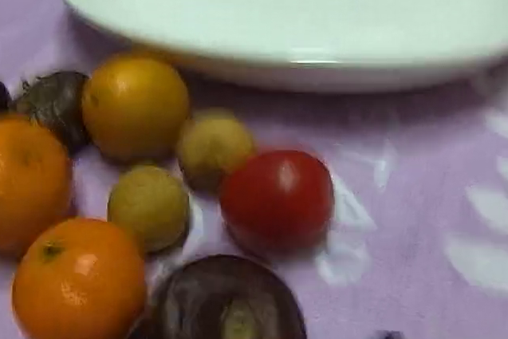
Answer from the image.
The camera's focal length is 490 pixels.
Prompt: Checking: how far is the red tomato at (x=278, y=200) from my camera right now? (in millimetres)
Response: Close to 129mm.

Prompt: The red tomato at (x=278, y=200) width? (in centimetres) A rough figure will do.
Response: Close to 3cm.

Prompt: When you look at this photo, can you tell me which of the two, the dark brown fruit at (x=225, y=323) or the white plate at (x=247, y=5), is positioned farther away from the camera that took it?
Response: The white plate is the more distant one.

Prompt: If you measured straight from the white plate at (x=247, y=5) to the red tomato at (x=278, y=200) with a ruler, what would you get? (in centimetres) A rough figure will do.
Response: Looks like 13cm.

